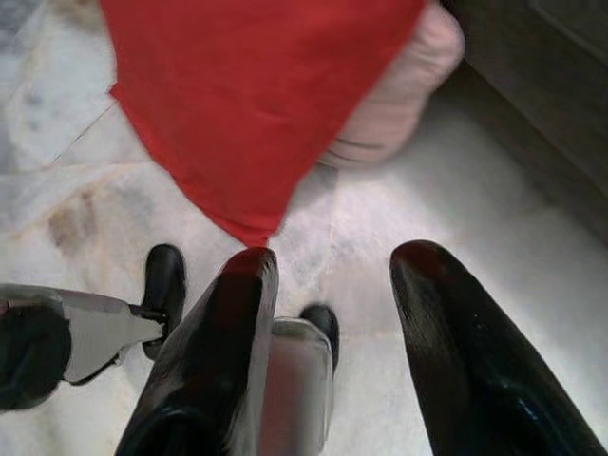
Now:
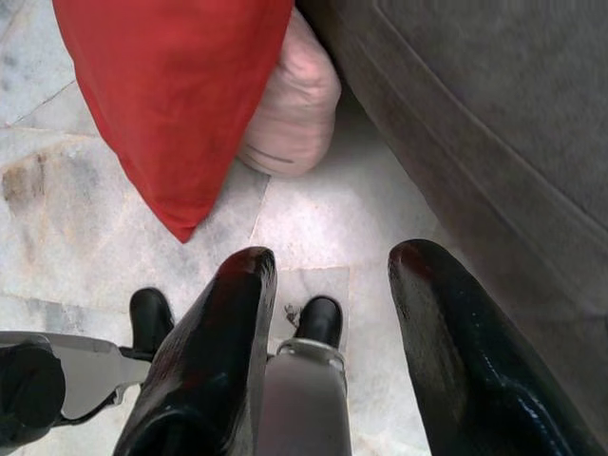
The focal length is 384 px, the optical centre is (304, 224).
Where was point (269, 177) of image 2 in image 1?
[336, 171]
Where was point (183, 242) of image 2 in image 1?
hidden
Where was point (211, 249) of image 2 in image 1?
[289, 255]
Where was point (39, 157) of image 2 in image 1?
[84, 194]
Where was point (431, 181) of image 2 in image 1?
[593, 130]
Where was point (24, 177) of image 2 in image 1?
[72, 217]
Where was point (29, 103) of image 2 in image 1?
[63, 139]
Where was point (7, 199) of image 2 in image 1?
[58, 244]
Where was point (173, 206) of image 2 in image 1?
[254, 217]
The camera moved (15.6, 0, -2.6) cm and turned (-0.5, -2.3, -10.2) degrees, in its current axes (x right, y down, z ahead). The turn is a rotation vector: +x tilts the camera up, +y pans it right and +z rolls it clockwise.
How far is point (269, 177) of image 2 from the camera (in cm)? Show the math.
In image 1: (336, 171)
Lens distortion: small
Without the rotation = (336, 171) rotated by (0.5, 2.3, 10.2) degrees = (361, 175)
Shift in x = 361 - 269 = 92 px
Pixels from centre = 361 - 304 = 57 px
Depth = (focal length * move right - pixels from centre * move ahead) / shift = (384 * 15.6 - 57 * (-2.6)) / 92 = (5990.4 - (-148.2)) / 92 = 6138.6 / 92 = 66.7 cm
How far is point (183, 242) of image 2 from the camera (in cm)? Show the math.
In image 1: hidden, so can't triangulate
Depth by eye: about 67.1 cm
